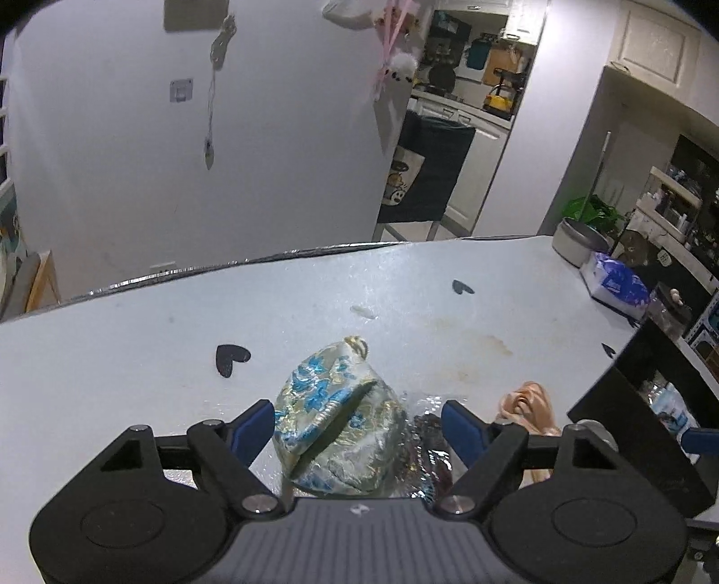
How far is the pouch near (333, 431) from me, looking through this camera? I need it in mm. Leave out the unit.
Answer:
169
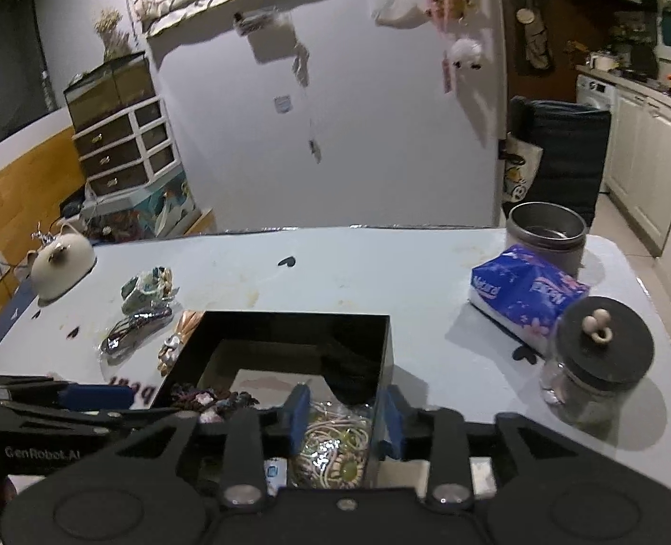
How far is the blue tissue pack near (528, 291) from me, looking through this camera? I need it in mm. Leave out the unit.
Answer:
323
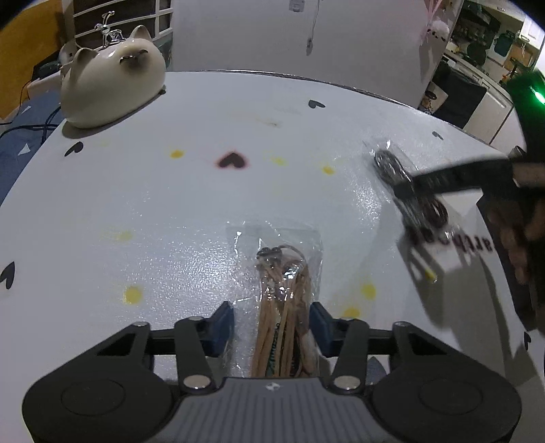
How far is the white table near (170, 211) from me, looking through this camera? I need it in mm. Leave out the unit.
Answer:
207
